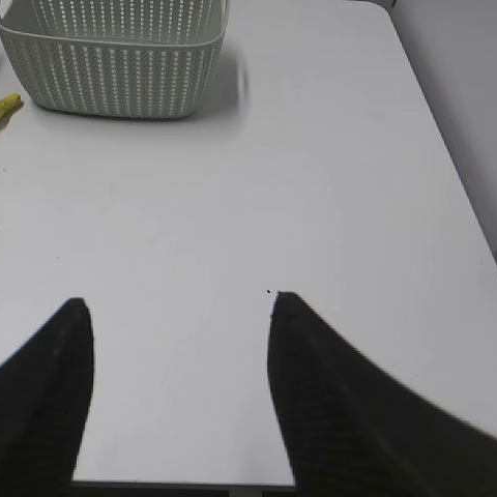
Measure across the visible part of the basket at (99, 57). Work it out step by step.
Real size ≈ 18.2 cm
Opposite edges: (9, 59), (216, 59)
Size in pixels = 216 - 9 = 207 px
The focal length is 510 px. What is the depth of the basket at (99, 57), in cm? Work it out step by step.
Distance from the camera = focal length · real size / size in pixels = 510 · 18.2 / 207 = 44.8 cm
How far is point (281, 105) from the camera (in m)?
0.52
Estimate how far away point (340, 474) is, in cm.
7.7
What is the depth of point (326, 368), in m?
0.09
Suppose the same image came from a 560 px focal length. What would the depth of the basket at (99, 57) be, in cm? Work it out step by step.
Distance from the camera = focal length · real size / size in pixels = 560 · 18.2 / 207 = 49.2 cm
